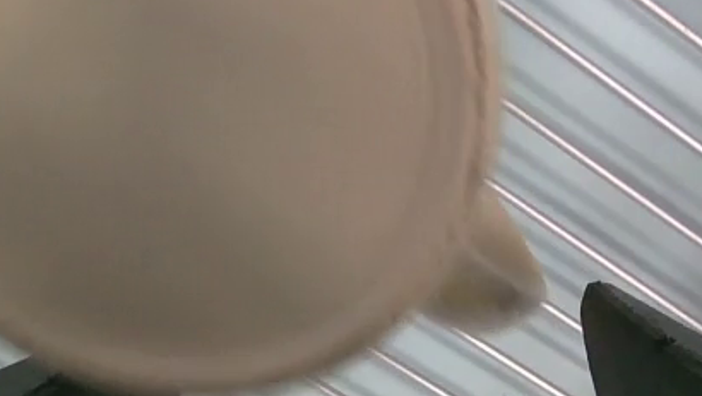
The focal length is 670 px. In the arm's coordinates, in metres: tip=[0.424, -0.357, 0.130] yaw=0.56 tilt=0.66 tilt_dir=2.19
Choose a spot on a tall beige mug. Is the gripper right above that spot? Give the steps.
Tall beige mug: pixel (173, 71)
Spot straight below the gripper: (401, 204)
Gap right in the image ≈ -0.019 m
Gap up in the image ≈ 0.050 m
Image right, in the arm's axes = (cos(yaw), sin(yaw)) = (cos(0.56), sin(0.56)) = (0.847, 0.531)
Image up, in the arm's axes = (-sin(yaw), cos(yaw)) = (-0.531, 0.847)
Move = gap right × image right + gap up × image up = -0.019 × (0.847, 0.531) + 0.050 × (-0.531, 0.847) = (-0.043, 0.032) m
Goal = tip + move = (0.424, -0.357) + (-0.043, 0.032) = (0.381, -0.325) m
Length of the move = √((-0.043)² + 0.032²) = 0.054 m
Lined up (within 0.02 m)? 0.054 ≥ 0.02, so no
